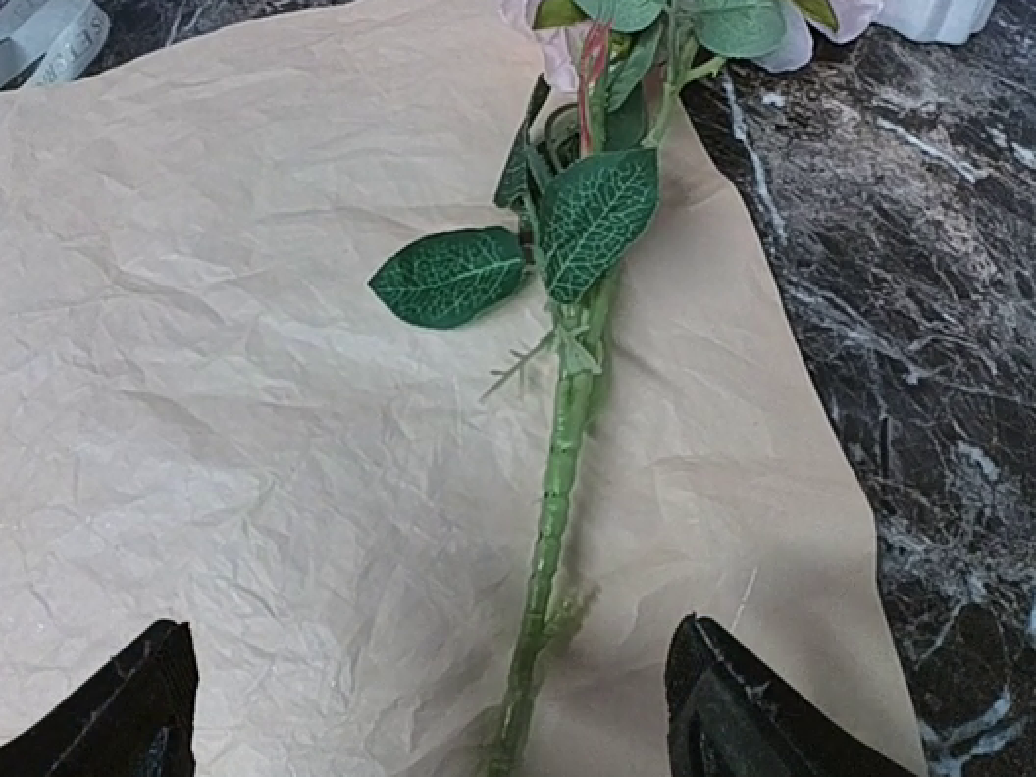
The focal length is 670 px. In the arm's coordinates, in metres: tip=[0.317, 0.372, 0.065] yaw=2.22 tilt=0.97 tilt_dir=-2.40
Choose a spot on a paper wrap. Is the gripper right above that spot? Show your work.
Paper wrap: at (122, 397)
Going straight down, the gripper lands at: (465, 665)
Gap right in the picture ≈ -0.100 m
Gap up in the picture ≈ 0.072 m
Picture right, in the arm's axes = (cos(yaw), sin(yaw)) = (cos(2.22), sin(2.22)) = (-0.605, 0.797)
Picture up, in the arm's axes = (-sin(yaw), cos(yaw)) = (-0.797, -0.605)
Move = gap right * picture right + gap up * picture up = -0.100 * (-0.605, 0.797) + 0.072 * (-0.797, -0.605) = (0.003, -0.123) m
Goal = tip + move = (0.317, 0.372) + (0.003, -0.123) = (0.320, 0.249) m
Distance to move = sqrt(0.003^2 + (-0.123)^2) = 0.123 m
Lined up (within 0.02 m)? 0.123 >= 0.02, so no
